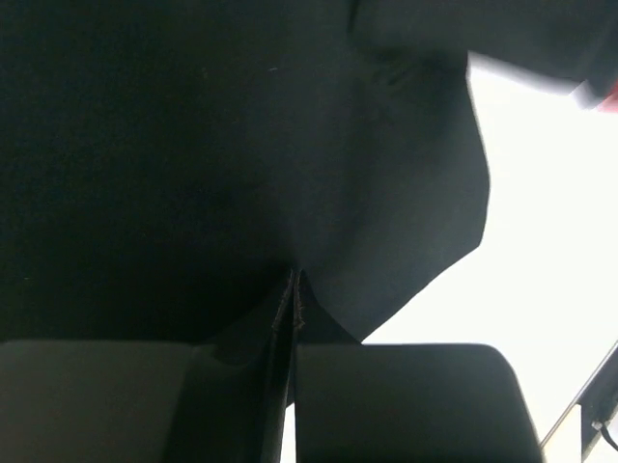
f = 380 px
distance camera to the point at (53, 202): 11.0cm
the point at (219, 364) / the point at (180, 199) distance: 9.7cm
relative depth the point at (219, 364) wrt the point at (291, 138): -10.4cm
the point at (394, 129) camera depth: 17.4cm
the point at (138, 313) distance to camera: 13.2cm
